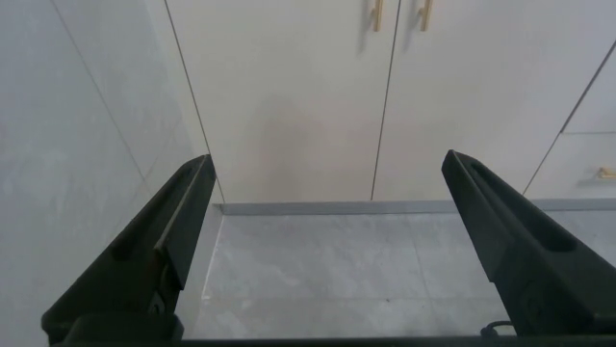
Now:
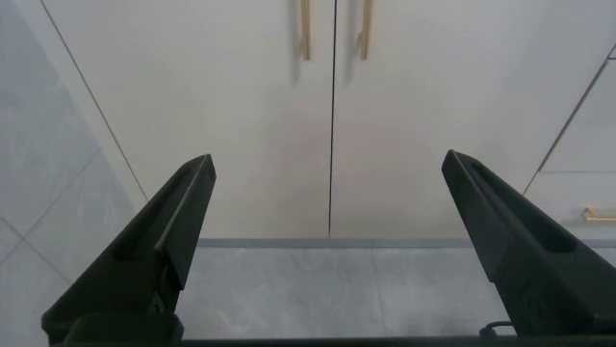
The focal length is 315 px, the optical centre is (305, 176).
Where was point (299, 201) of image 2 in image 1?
[349, 165]
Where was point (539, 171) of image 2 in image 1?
[561, 132]
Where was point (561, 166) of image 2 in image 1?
[581, 127]
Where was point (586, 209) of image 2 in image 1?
[601, 169]
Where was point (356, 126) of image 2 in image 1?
[408, 92]
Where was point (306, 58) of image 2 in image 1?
[374, 30]
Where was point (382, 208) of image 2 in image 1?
[422, 171]
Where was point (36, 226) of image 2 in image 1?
[146, 174]
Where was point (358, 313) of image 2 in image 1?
[399, 268]
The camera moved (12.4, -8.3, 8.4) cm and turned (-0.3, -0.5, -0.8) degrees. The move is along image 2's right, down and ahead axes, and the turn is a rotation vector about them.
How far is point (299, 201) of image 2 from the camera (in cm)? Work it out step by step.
Match in image 1: (349, 165)
Lens distortion: small
Corrected for the turn = (349, 165) rotated by (0.3, 0.5, 0.8) degrees = (352, 164)
Disparity in x = 352 - 299 = 53 px
Pixels from centre = 352 - 305 = 47 px
Depth = (focal length · move right - pixels from centre · move ahead) / disparity = (315 · 12.4 - 47 · 8.4) / 53 = (3906 - 394.8) / 53 = 3511.2 / 53 = 66.2 cm
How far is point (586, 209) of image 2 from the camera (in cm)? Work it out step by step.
Match in image 1: (601, 169)
Lens distortion: small
Corrected for the turn = (601, 169) rotated by (0.3, 0.5, 0.8) degrees = (606, 171)
Disparity in y = 171 - 209 = -38 px
Pixels from centre = 171 - 176 = -5 px
Depth = (focal length · move down - pixels from centre · move ahead) / disparity = (315 · (-8.3) - (-5) · 8.4) / (-38) = (-2614.5 - (-42)) / (-38) = -2572.5 / (-38) = 67.7 cm
